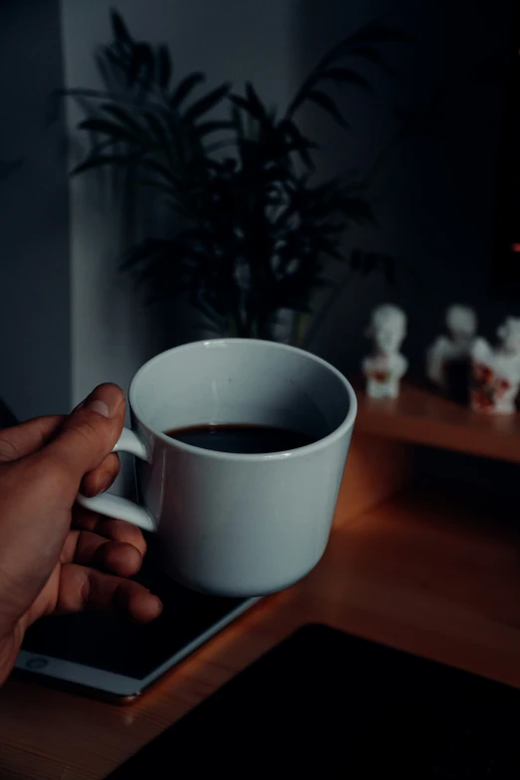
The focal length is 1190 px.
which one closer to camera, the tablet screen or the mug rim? the mug rim
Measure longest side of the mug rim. about 10.2cm
